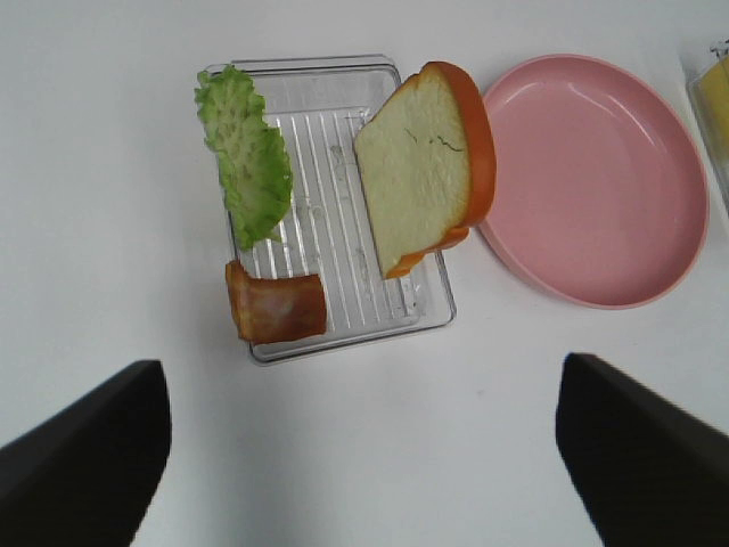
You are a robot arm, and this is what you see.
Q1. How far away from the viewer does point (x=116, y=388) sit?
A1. 4.0 inches.

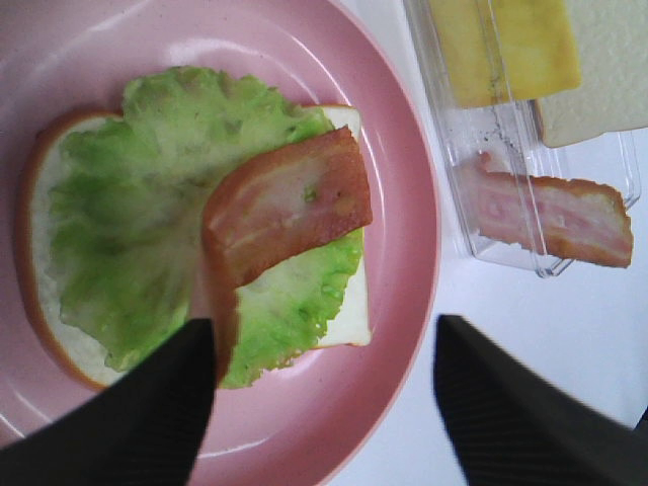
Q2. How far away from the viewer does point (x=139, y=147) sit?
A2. 6.3 inches.

